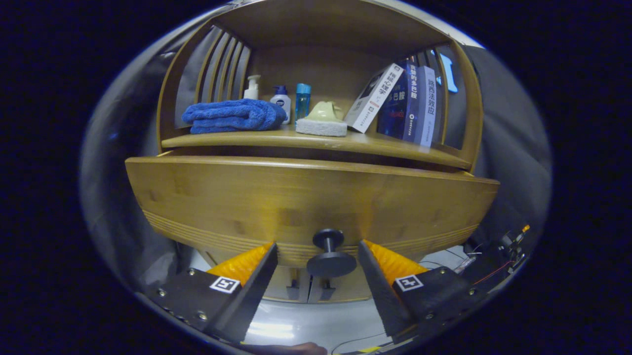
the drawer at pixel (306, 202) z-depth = 13.0 centimetres
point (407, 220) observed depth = 14.4 centimetres
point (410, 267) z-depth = 8.7 centimetres
